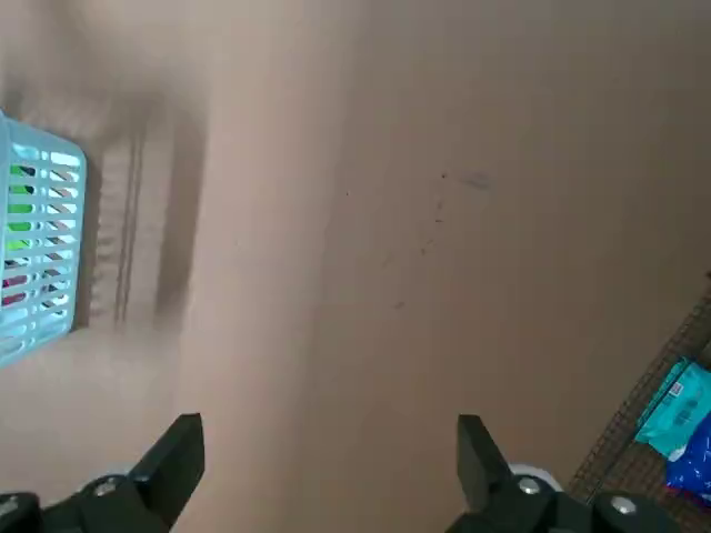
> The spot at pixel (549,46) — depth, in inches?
Roughly 20.0 inches.
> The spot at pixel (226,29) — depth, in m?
Roughly 0.518 meters.
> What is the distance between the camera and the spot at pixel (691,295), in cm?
Roughly 53.9 centimeters.
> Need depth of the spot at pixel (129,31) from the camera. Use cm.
Roughly 52.1 centimeters.
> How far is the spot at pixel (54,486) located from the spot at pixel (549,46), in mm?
Roughly 873 millimeters.
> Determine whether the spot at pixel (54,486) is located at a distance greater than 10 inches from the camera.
Yep.
